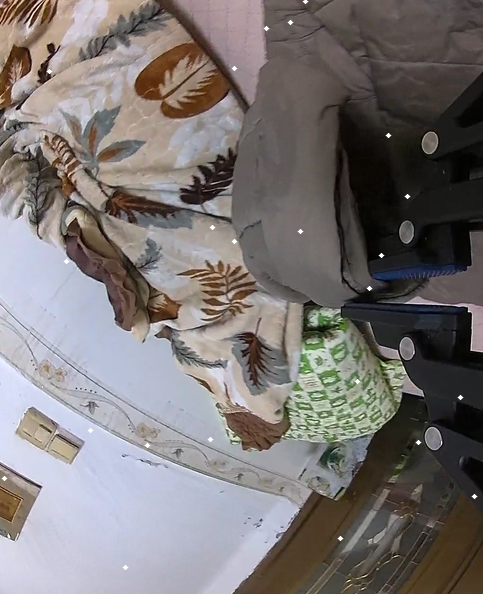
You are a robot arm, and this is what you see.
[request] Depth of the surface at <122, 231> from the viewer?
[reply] 16.5 inches
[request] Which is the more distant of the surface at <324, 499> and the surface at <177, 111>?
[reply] the surface at <324, 499>
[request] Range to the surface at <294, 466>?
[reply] 39.7 inches
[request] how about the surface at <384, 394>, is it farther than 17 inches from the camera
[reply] yes
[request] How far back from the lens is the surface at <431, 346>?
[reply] 2.6 inches
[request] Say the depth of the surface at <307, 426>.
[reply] 27.0 inches
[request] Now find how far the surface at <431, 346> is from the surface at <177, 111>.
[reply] 15.5 inches
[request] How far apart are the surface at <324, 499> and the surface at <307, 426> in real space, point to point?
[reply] 24.8 inches
